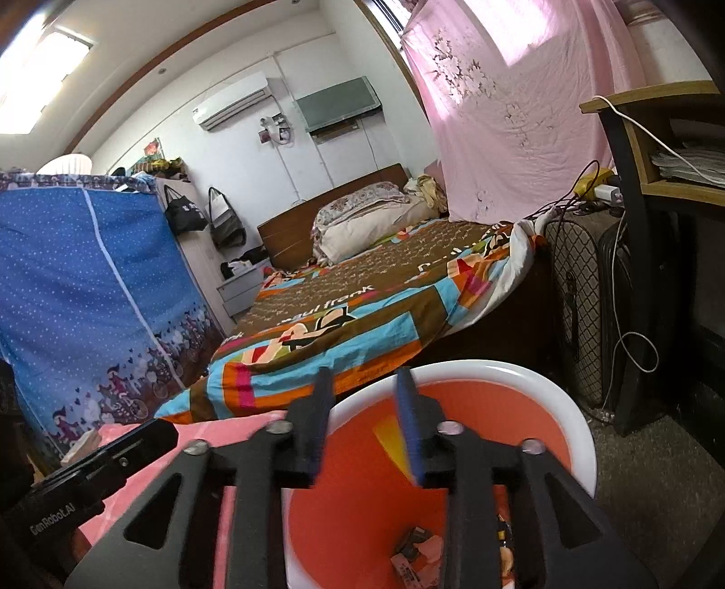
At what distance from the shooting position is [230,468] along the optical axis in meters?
0.064

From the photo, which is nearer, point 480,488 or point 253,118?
point 480,488

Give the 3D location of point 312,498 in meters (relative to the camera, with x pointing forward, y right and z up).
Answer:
(0.226, -0.046, -0.196)

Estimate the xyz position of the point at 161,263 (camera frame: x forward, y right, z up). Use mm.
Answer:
(1427, -1246, 248)

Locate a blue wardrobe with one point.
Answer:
[91, 295]

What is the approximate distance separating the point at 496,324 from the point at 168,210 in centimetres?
215.3

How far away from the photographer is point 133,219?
124.2 cm

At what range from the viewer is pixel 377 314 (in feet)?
2.034

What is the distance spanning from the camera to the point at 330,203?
2.151 metres

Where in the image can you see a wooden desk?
[657,150]

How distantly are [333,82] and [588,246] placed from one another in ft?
9.029

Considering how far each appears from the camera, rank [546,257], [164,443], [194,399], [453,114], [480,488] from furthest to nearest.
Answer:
[453,114], [194,399], [546,257], [164,443], [480,488]

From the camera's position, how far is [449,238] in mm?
1170

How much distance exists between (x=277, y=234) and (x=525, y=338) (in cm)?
226.0

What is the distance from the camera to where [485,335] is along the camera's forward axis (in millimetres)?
554

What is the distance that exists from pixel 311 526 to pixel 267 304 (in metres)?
1.524

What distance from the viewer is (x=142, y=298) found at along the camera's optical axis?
1.150 metres

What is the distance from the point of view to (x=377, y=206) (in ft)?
6.316

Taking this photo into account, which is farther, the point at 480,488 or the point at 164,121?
the point at 164,121

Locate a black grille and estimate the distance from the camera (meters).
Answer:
(580, 308), 0.469 meters
